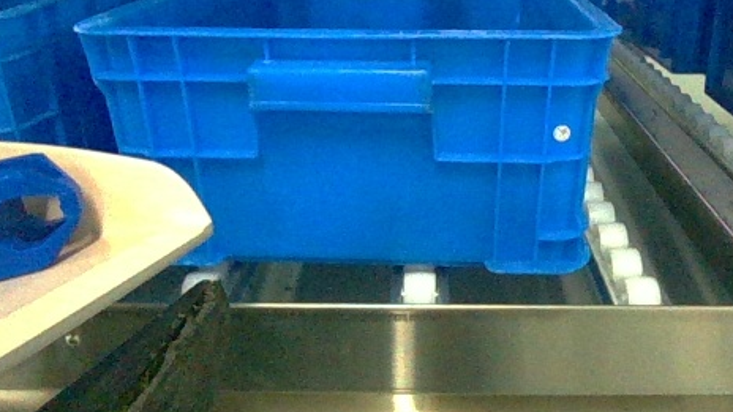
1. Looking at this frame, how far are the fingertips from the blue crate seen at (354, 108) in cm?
26.7 cm
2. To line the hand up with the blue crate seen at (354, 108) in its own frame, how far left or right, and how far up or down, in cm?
left by 5.2 cm and down by 8.3 cm
